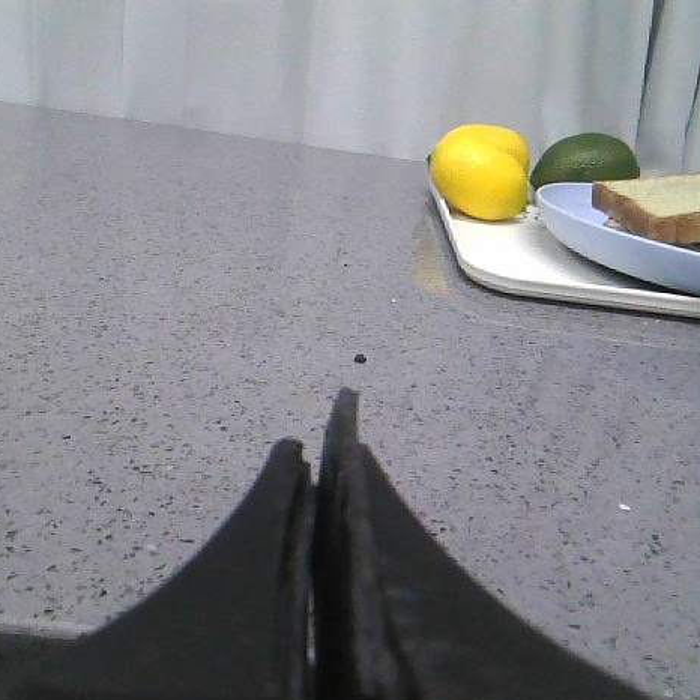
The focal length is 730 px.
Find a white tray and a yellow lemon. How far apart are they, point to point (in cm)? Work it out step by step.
White tray: pixel (512, 256), depth ≈ 50.2 cm
Yellow lemon: pixel (482, 181), depth ≈ 54.5 cm
Difference in the image plane ≈ 6.1 cm
Depth difference = 54.5 − 50.2 = 4.3 cm
Total distance = √(difference in the image plane² + depth difference²) = √(6.1² + 4.3²) = 7.5 cm
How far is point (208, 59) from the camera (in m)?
0.725
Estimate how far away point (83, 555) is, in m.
0.209
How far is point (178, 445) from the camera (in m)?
0.261
